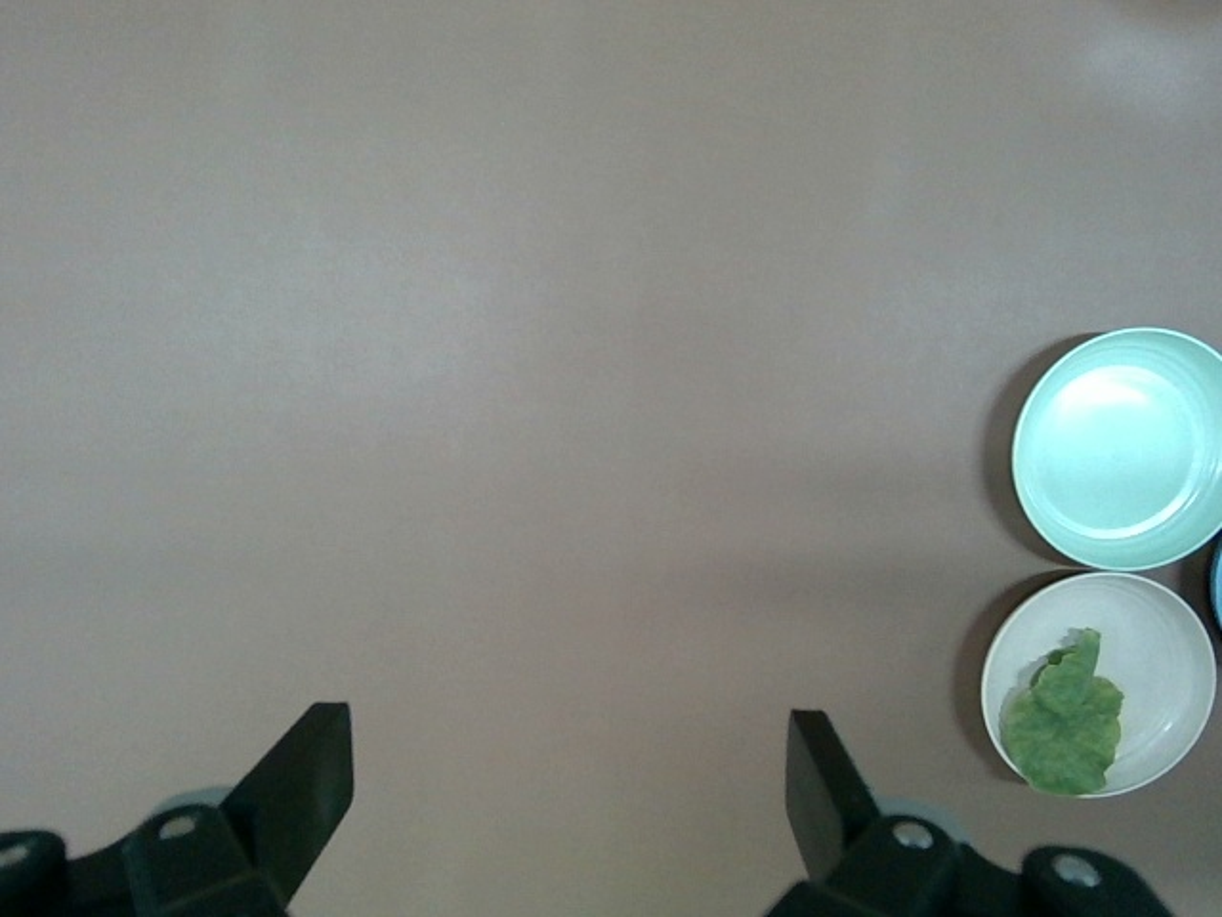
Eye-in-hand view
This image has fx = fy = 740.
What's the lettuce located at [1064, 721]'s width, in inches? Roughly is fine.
Roughly 4 inches
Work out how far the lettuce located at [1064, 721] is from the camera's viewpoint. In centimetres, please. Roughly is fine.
Roughly 62 centimetres
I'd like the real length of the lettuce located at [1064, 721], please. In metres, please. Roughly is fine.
Roughly 0.14 metres
